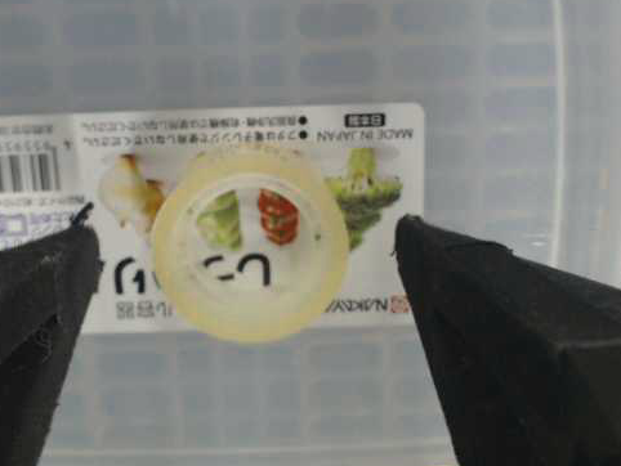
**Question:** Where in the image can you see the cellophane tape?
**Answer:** (x=250, y=242)

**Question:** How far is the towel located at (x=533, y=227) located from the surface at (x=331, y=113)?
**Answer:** I don't see any towel in this image.

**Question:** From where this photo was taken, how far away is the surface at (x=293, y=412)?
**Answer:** 20.3 centimetres.

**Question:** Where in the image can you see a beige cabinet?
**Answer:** The camera can't see the beige cabinet from here.

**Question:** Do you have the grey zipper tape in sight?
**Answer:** no

